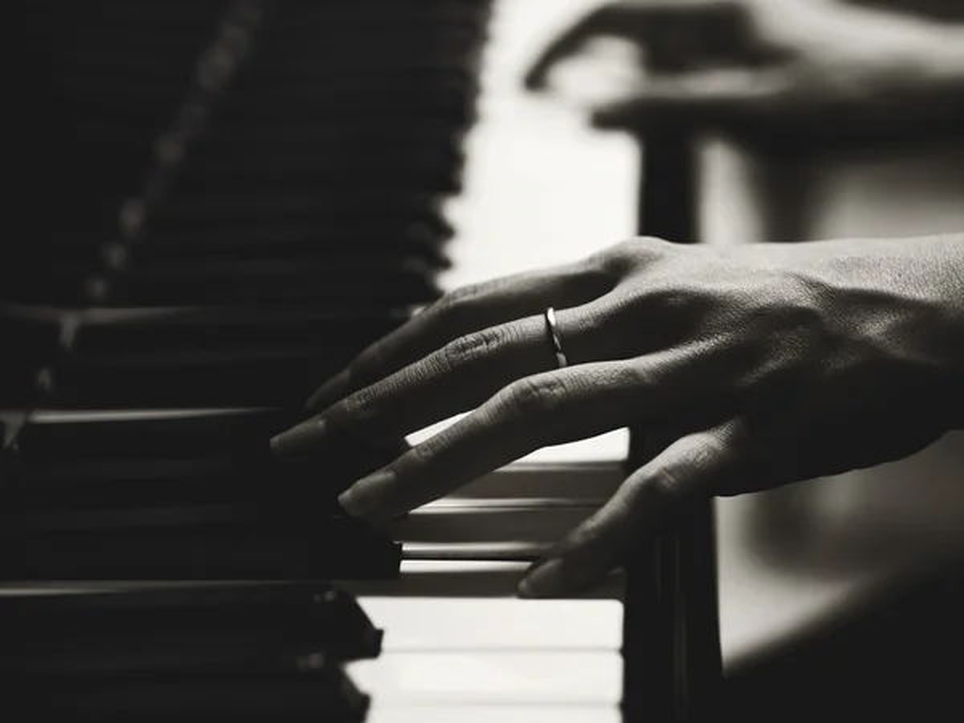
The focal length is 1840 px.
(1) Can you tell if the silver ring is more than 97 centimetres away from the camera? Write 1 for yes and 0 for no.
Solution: 0
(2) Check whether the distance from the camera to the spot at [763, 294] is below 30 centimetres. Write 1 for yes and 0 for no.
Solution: 0
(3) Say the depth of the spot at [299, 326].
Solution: 50.0 centimetres
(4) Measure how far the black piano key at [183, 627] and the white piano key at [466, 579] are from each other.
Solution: 6.6 centimetres
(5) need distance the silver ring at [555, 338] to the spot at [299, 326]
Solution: 8.4 centimetres
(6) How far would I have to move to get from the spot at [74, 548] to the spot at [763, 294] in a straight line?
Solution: 17.4 centimetres
